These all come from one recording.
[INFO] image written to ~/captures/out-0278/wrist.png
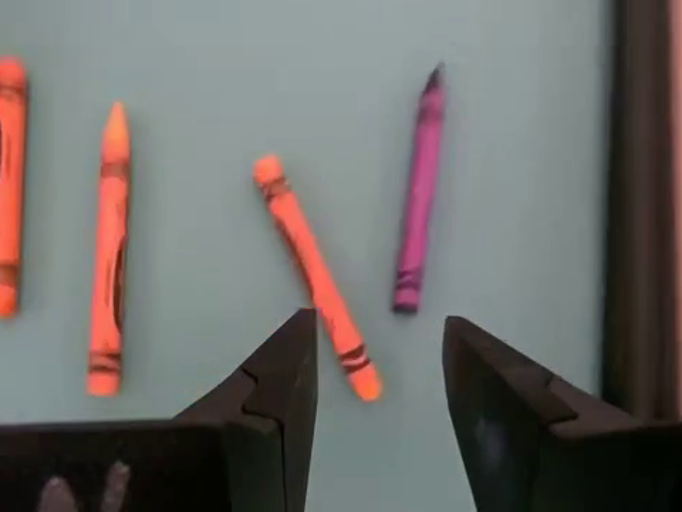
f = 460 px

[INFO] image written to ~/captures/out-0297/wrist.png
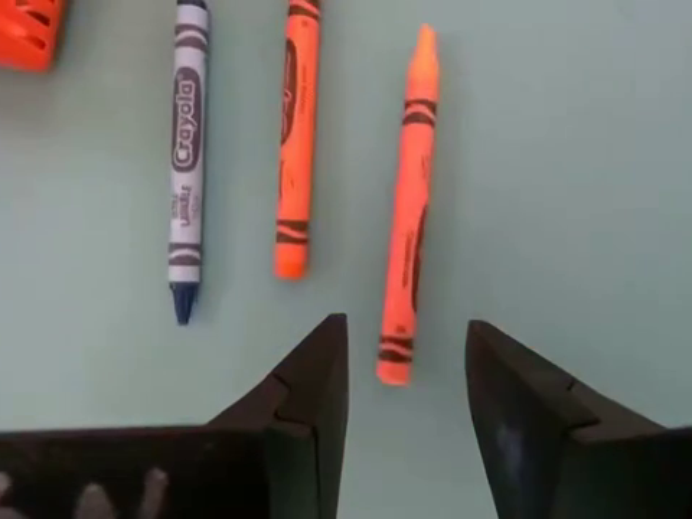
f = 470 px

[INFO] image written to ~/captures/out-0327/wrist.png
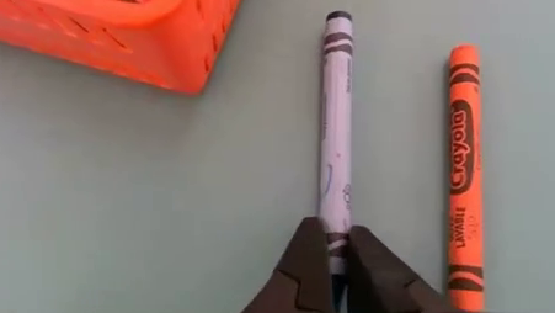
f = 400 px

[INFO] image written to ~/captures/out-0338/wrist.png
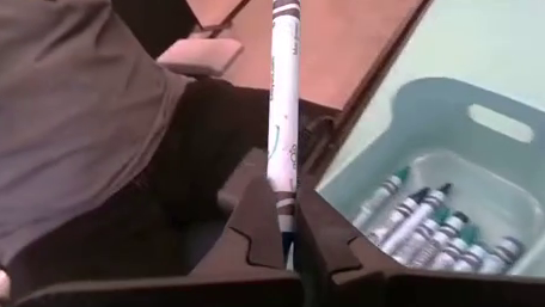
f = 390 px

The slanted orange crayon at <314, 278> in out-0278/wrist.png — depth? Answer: The camera is 5.9in from the slanted orange crayon at <314, 278> in out-0278/wrist.png.
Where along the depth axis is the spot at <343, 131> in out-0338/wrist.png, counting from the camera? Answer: Looks like 11.7in.
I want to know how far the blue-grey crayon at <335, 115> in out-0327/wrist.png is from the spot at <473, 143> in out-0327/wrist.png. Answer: approx 1.5in
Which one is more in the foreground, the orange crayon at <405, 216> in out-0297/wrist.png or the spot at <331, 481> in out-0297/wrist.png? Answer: The spot at <331, 481> in out-0297/wrist.png is closer to the camera.
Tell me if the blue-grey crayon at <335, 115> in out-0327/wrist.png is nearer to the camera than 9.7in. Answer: yes
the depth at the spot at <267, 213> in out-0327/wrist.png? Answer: 4.3in from the camera.
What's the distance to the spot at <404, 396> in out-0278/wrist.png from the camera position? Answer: Somewhere near 5.8in.
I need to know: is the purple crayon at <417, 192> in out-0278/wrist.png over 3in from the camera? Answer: yes
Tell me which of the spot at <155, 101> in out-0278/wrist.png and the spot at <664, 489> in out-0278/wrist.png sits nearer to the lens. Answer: It's the spot at <664, 489> in out-0278/wrist.png.
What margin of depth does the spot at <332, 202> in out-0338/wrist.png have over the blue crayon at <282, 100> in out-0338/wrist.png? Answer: About 5.1in.
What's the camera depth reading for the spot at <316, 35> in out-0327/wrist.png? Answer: 4.9in or so.
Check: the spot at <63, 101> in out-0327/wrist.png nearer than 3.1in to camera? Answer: no
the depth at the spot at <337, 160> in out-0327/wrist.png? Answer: 4.2in.
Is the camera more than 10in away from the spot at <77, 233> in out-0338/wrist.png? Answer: yes
